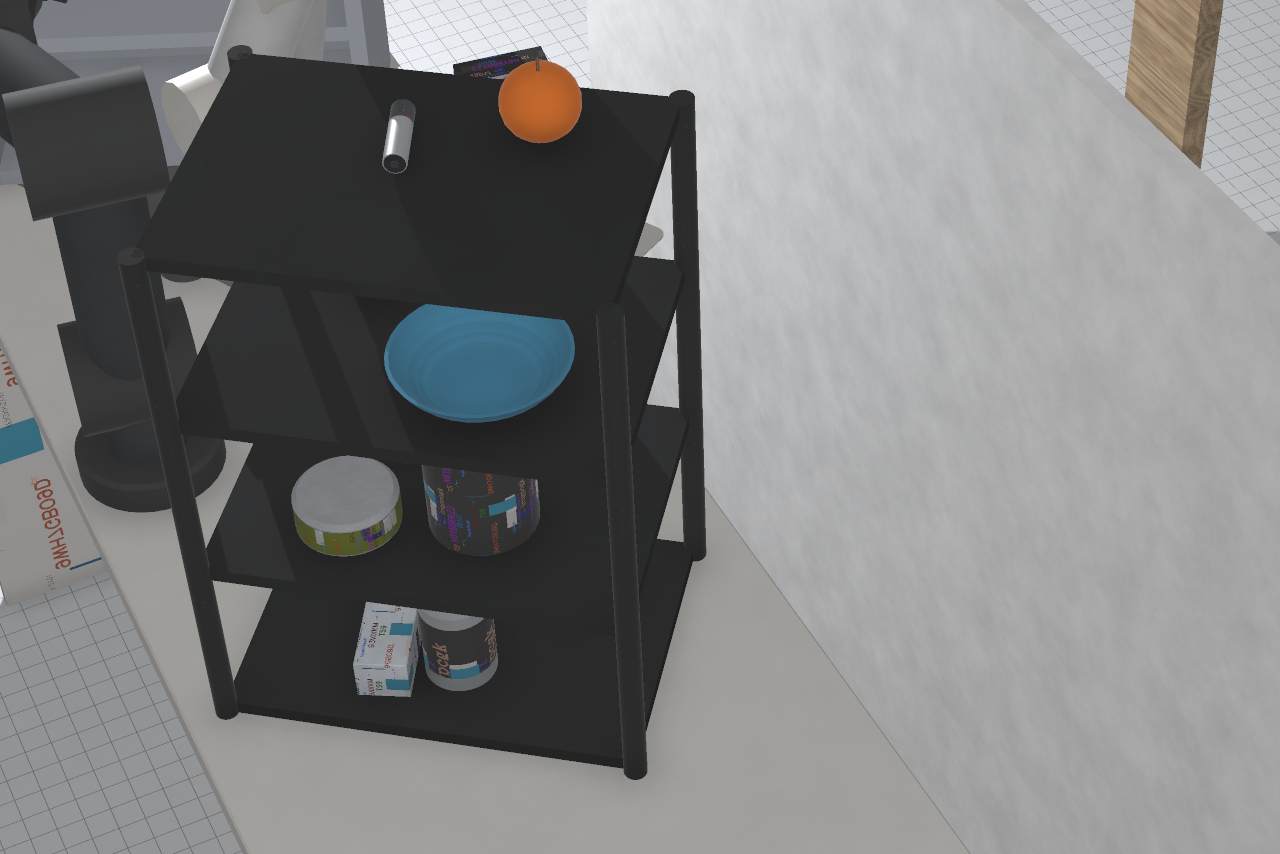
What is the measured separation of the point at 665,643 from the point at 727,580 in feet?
0.321

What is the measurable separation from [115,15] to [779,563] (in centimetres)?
107.1

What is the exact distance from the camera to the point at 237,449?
248.2 centimetres

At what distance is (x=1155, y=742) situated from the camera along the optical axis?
2.493 m

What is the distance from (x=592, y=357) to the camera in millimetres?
2064

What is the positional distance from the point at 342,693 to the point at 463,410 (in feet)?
1.135

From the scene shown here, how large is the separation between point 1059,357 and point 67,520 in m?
1.615

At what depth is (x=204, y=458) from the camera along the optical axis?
2.425m

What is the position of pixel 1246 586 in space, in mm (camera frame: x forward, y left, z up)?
(2240, -496, -130)

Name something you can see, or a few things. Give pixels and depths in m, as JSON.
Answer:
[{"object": "battery", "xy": [399, 136], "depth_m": 1.979}]

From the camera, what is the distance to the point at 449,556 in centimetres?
213.9

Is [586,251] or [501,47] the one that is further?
[501,47]

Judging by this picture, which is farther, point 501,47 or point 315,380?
point 501,47

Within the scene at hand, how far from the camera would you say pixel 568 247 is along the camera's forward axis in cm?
191.0

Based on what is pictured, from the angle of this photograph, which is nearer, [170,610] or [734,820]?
[734,820]

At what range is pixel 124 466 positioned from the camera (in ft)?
7.942

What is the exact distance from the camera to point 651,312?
209.8 cm

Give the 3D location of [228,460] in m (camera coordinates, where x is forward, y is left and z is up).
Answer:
(2.472, 0.371, -0.030)
